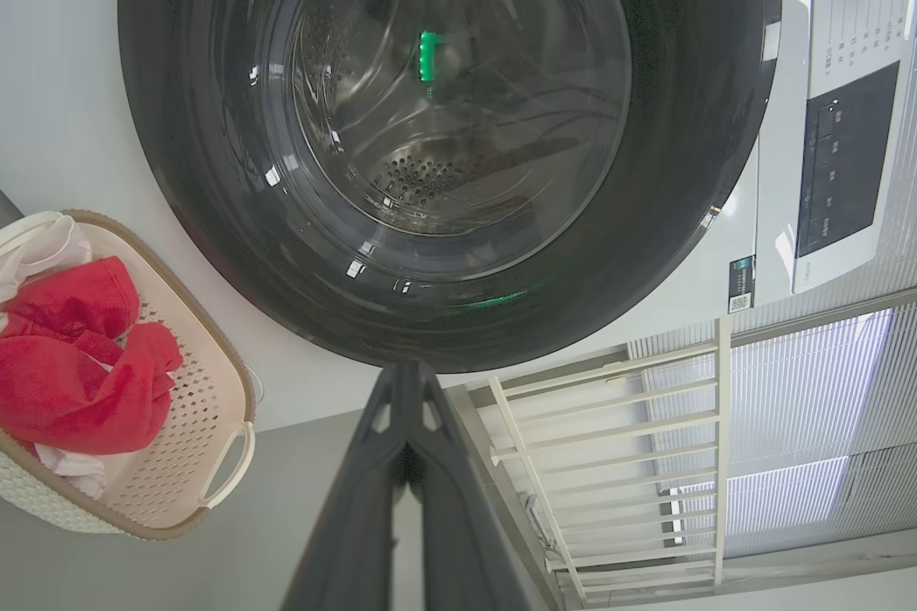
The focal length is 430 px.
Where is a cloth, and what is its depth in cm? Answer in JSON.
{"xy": [76, 408], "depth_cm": 34.1}
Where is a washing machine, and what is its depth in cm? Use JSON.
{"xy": [481, 186], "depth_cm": 44.5}
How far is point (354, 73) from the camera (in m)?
0.410
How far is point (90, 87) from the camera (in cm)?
38.5
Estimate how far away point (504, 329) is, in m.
0.439
